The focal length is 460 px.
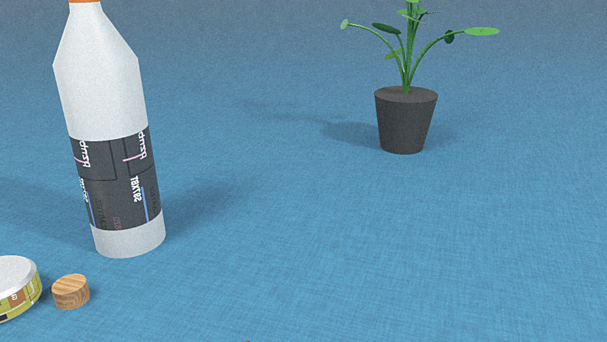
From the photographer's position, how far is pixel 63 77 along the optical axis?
1.591ft

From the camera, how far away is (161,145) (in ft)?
3.014

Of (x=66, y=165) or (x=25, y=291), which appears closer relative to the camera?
(x=25, y=291)

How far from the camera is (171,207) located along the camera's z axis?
0.689 m

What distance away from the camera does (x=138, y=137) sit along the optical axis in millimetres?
534

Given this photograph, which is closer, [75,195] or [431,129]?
[75,195]

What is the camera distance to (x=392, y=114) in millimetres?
824

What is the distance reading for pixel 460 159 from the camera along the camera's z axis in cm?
83.7

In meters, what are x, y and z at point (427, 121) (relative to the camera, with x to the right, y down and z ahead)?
(0.223, -0.090, 0.836)

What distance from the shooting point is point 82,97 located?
48.9cm

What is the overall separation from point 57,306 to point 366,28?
0.644 metres

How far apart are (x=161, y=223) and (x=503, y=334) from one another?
41.7cm

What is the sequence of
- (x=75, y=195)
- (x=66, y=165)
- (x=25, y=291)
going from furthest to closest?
(x=66, y=165) > (x=75, y=195) > (x=25, y=291)

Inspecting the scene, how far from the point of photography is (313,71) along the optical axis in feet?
4.889

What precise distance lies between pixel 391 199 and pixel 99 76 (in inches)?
17.09

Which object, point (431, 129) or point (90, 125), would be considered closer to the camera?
point (90, 125)

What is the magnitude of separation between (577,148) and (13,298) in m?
0.923

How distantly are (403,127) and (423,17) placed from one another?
211.7 centimetres

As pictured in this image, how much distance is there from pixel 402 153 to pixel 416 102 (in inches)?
4.05

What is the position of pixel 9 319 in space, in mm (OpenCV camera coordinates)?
(-300, 152, 474)

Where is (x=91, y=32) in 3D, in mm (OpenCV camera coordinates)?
(-220, -143, 481)

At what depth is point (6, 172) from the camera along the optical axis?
81.1 cm

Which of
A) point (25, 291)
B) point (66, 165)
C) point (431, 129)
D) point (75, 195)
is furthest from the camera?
point (431, 129)
